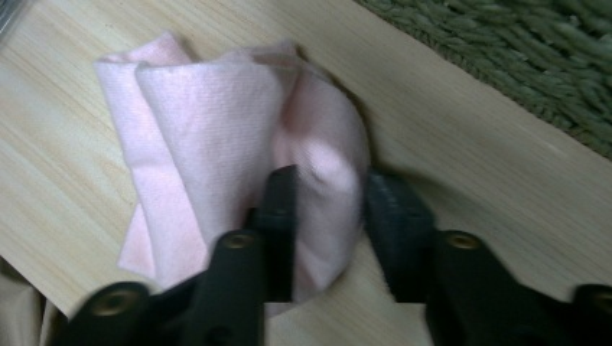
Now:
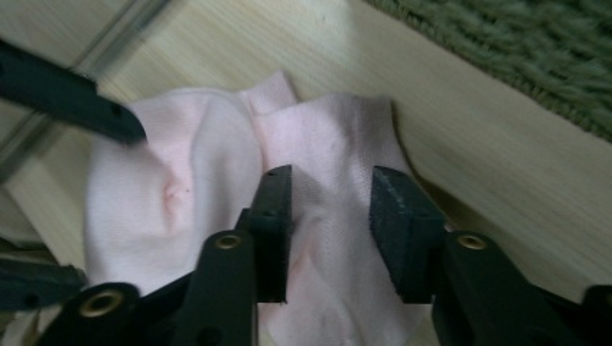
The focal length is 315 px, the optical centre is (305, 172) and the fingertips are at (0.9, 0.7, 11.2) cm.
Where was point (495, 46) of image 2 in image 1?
[395, 1]
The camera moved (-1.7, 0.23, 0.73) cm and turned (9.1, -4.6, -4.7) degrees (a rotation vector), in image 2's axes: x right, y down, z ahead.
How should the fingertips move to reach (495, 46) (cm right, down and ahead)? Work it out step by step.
Same point in image 1: (395, 1)
Lens distortion: small
Without the rotation = (395, 1) rotated by (-9.1, 4.6, 4.7) degrees = (427, 66)
Disparity in x = 427 − 495 = -68 px
Pixels from centre = 427 − 305 = 122 px
Depth = (focal length × move right − pixels from centre × move ahead) ÷ disparity = (315 × (-1.7) − 122 × 0.73) ÷ (-68) = (-535.5 − 89.06) ÷ (-68) = -624.56 ÷ (-68) = 9.2 cm
Right of the camera = (x − centre x) × depth ÷ focal length = (495 − 305) × 9.2 ÷ 315 = 5.5 cm
Down from the camera = (y − centre y) × depth ÷ focal length = (46 − 172) × 9.2 ÷ 315 = -3.7 cm
From the fingertips = (right, down, depth) − fingertips = (5.5, -3.7, 9.2) − (0.9, 0.7, 11.2) = (4.6, -4.4, -2.0) cm
Between the fingers? no
